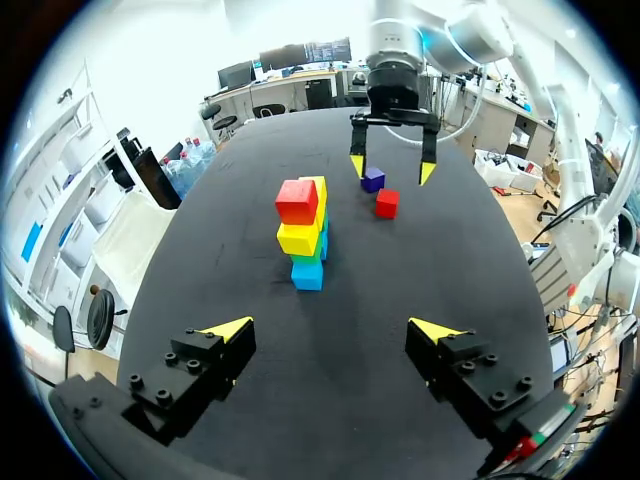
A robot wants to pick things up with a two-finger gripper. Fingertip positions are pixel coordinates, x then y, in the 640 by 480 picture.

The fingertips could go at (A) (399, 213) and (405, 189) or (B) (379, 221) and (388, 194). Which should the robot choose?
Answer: B

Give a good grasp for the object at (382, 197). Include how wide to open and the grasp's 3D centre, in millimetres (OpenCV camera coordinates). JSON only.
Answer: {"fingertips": [[370, 204], [403, 211]], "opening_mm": 53, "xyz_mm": [87, -57, 311]}

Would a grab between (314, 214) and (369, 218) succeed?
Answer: No

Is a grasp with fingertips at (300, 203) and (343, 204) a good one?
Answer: Yes

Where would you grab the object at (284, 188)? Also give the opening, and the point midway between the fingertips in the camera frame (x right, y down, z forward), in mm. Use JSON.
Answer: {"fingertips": [[272, 206], [339, 206]], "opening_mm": 71, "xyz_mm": [-26, -40, 211]}

